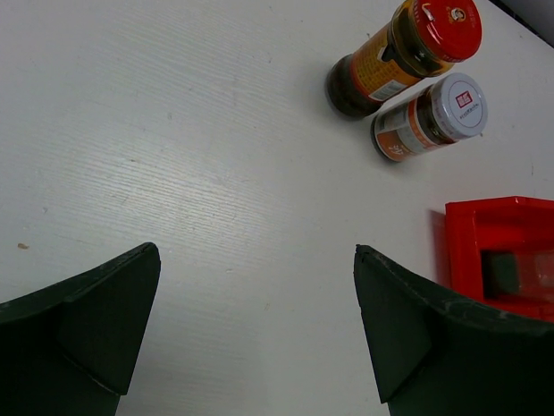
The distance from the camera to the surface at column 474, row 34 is 27.8 cm.
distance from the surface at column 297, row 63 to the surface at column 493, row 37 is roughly 34.5 cm
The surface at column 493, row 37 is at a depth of 51.9 cm.
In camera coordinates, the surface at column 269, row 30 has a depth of 36.0 cm.
